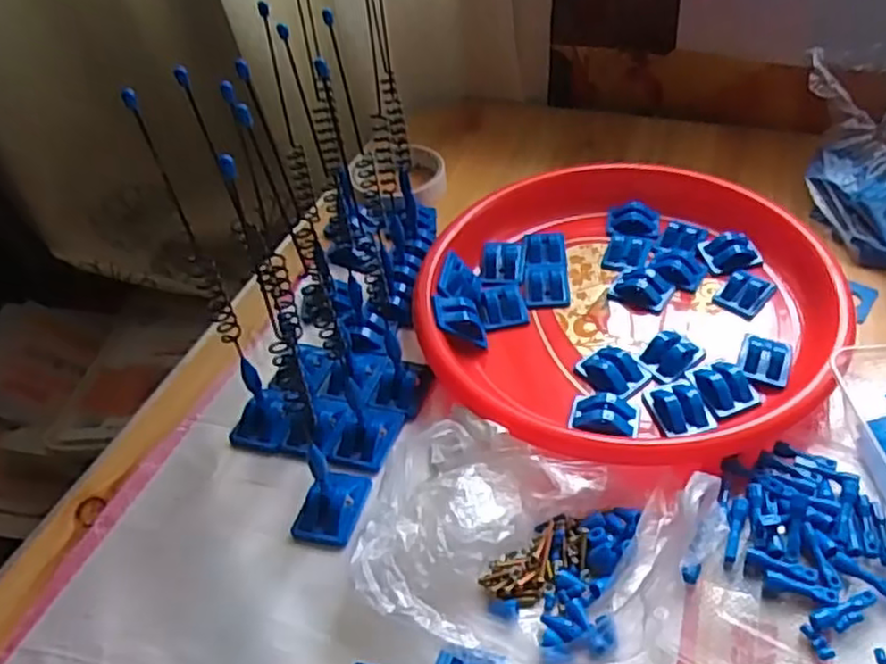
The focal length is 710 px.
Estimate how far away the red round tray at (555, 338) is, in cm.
51.3
